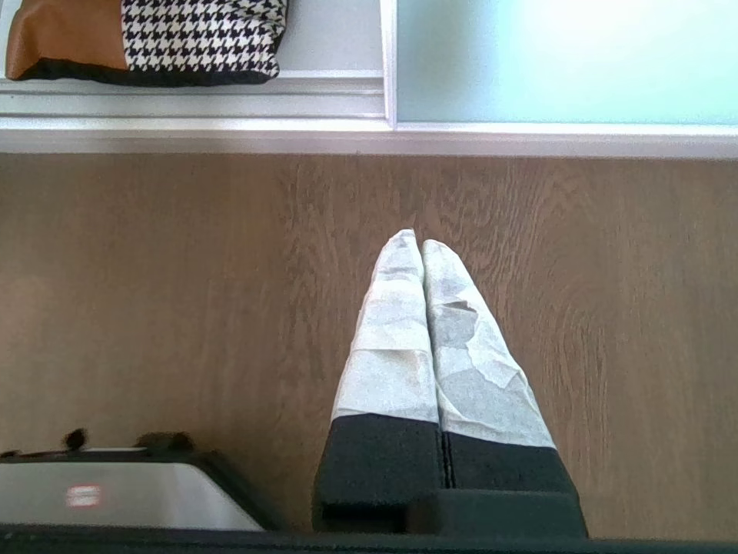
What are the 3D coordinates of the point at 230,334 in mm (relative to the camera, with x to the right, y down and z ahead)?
(-227, 94, 816)

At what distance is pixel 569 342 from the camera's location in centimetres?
80.2

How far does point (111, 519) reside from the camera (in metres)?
0.522

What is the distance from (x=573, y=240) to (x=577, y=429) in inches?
12.08

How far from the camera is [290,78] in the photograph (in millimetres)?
810

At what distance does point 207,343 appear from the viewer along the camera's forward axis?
0.814 m

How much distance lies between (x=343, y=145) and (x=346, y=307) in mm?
273

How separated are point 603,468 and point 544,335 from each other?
224 millimetres

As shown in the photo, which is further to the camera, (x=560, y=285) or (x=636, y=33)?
(x=560, y=285)

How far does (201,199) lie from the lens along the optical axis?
0.859 m

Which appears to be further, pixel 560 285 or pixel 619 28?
pixel 560 285

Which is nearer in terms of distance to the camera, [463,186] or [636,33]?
[636,33]

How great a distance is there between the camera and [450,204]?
2.767 ft

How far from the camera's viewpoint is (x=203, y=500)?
528mm

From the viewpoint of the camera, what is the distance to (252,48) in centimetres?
68.6

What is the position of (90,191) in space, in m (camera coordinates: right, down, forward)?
(-0.487, -0.149, 0.868)

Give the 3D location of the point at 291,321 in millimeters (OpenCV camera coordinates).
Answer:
(-127, 73, 817)

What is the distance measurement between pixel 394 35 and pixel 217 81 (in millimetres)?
304

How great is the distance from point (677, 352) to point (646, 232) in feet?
0.665

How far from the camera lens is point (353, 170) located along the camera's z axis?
86.0 cm

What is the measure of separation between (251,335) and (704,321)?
2.436ft
